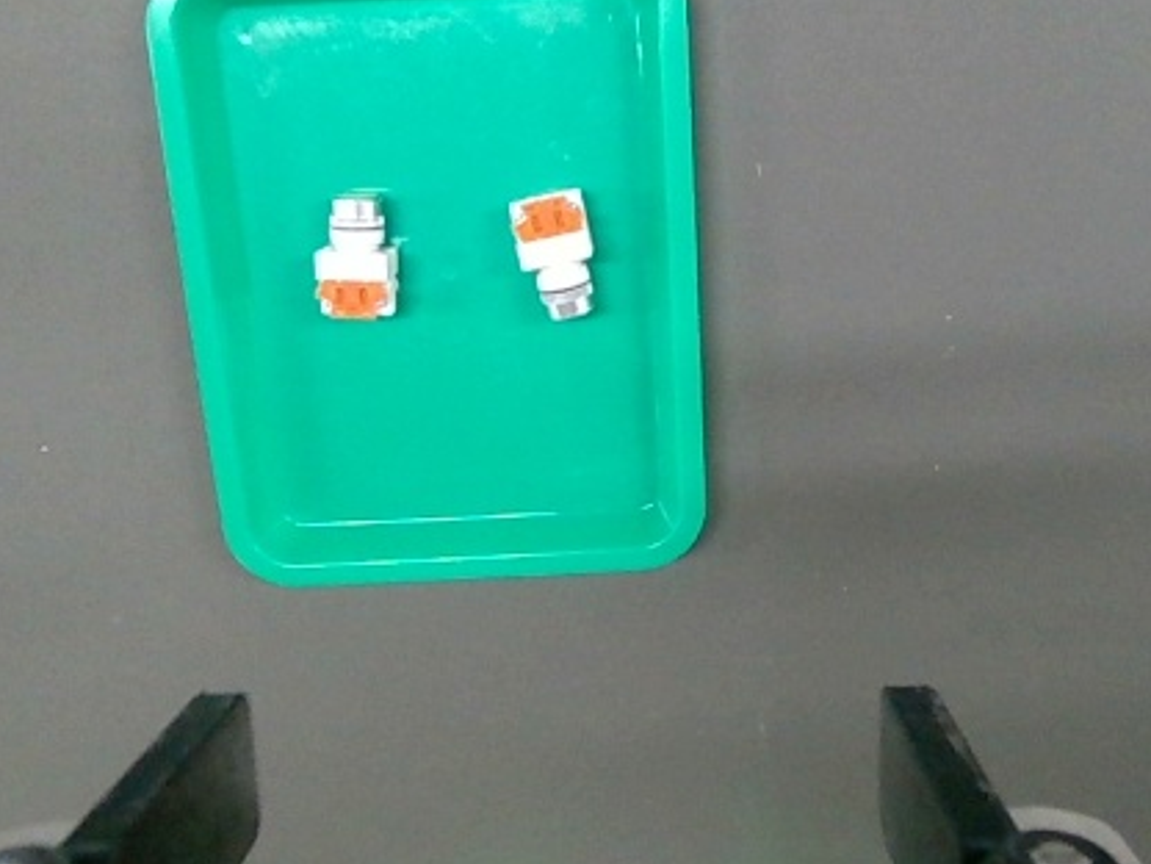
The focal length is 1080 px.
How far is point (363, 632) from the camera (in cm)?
63.1
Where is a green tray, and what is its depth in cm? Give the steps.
Pixel: (435, 425)
Opposite edges: (184, 274), (698, 248)
Apparent size = √((698 - 184)² + (274 - 248)²) = 515 px
True size ≈ 26.4 cm
Distance from the camera = focal length · true size / apparent size = 1080 · 26.4 / 515 = 55.4 cm
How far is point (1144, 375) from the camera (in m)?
0.596
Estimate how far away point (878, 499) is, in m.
0.613
